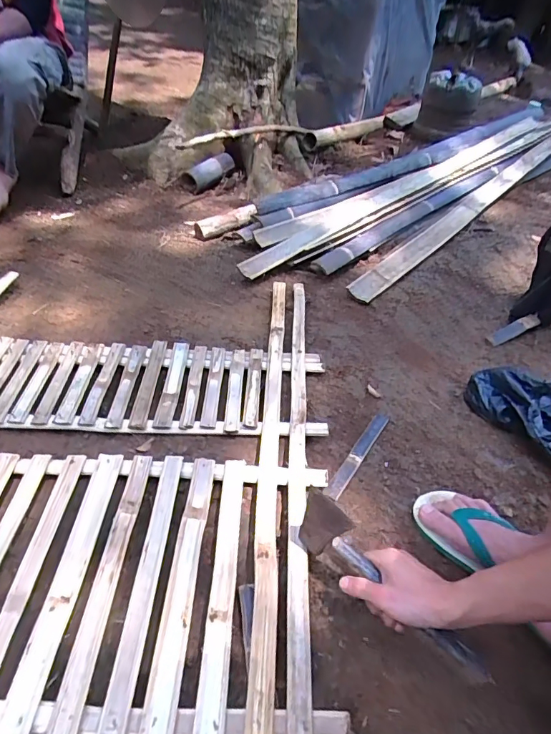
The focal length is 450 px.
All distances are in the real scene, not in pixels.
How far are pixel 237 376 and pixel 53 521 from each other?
0.383 meters

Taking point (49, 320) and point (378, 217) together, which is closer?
point (49, 320)

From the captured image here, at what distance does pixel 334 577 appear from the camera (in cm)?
61.3

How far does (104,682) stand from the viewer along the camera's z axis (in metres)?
0.512

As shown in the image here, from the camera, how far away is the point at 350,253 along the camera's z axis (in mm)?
1177

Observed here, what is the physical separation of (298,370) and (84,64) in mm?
1551

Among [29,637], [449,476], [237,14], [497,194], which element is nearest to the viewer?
[29,637]

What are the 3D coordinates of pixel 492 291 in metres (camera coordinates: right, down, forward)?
(0.556, -0.193, 1.159)

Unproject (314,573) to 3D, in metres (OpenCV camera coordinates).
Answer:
(0.053, 0.283, 0.621)

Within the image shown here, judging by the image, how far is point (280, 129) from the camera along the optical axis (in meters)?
1.772

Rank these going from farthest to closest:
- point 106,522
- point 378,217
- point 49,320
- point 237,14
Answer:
point 237,14 → point 378,217 → point 49,320 → point 106,522

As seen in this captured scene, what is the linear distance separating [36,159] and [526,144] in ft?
5.761

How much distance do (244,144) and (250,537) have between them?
4.953ft

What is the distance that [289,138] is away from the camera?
1.791 m

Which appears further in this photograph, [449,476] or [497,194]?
[497,194]

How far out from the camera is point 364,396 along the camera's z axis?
873 mm

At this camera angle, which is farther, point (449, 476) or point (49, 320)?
point (49, 320)

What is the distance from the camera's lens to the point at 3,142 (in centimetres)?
137.3

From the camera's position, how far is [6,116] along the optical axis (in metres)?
1.281

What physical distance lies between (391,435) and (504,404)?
0.703ft

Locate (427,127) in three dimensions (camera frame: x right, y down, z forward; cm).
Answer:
(61.9, -97.4, 184.2)

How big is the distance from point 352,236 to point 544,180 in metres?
0.917

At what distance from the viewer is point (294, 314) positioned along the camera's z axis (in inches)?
40.40
